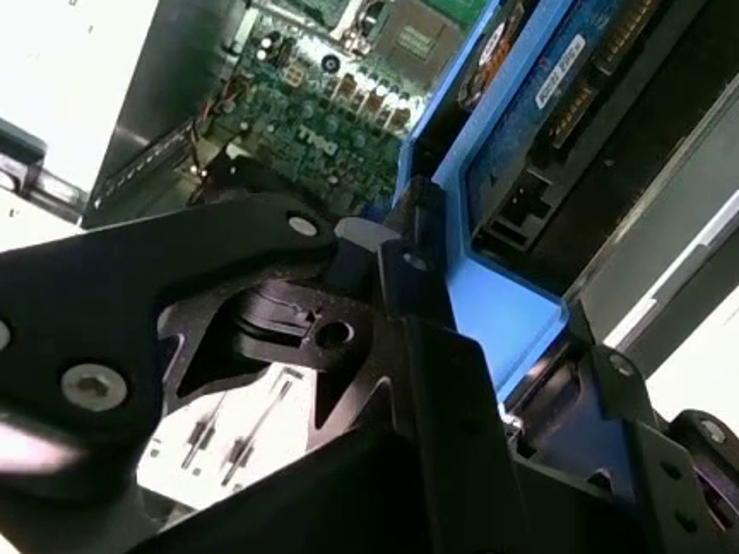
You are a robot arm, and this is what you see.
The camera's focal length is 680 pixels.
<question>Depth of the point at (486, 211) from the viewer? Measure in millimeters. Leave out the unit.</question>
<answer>141</answer>
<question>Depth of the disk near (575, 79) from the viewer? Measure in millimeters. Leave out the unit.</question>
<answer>126</answer>
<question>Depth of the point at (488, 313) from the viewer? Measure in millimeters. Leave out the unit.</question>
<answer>137</answer>
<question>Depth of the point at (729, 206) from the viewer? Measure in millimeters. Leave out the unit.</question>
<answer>265</answer>
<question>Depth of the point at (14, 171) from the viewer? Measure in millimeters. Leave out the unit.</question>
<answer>300</answer>
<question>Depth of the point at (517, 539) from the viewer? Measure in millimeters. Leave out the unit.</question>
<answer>69</answer>
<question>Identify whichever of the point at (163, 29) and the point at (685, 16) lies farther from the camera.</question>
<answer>point at (163, 29)</answer>
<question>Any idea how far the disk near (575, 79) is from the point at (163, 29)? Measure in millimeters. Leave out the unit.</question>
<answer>215</answer>
